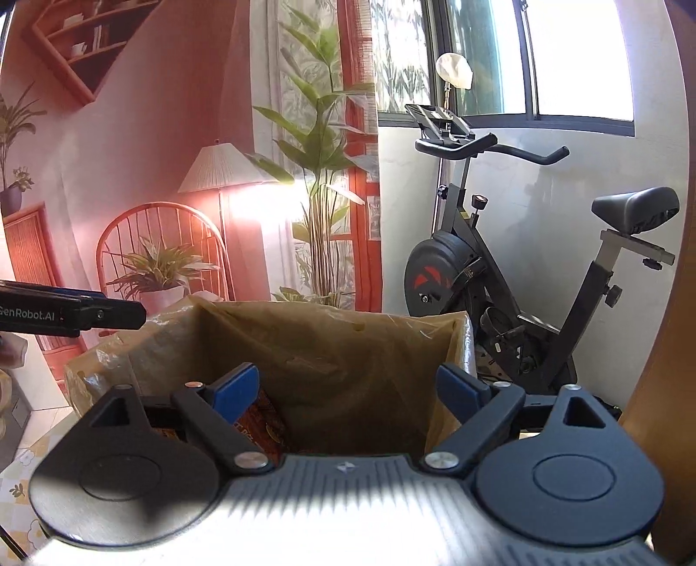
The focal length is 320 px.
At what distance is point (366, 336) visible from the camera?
0.902 feet

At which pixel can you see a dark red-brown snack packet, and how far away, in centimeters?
[265,426], 34.2 centimeters

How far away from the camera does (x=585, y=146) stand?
2.436 ft

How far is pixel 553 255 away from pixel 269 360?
1061 millimetres

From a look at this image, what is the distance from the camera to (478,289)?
1.027 meters

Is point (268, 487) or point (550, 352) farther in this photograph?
point (550, 352)

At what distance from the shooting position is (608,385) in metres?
0.790

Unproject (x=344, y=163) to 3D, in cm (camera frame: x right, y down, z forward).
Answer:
(-0.2, -36.7, 92.4)

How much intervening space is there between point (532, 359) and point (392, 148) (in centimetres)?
98.6

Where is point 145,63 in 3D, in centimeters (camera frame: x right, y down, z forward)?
(-53.1, -59.3, 58.6)

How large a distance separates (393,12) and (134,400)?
1833 mm

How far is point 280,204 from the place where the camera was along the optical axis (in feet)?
2.932

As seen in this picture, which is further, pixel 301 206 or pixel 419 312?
pixel 419 312

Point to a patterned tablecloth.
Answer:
(21,470)

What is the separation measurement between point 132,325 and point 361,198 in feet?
2.907

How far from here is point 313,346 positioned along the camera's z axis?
300 mm

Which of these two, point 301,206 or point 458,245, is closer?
point 301,206

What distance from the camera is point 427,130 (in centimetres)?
95.9

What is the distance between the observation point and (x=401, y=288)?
1.484 meters

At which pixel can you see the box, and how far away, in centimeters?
(304, 344), 30.4 centimeters
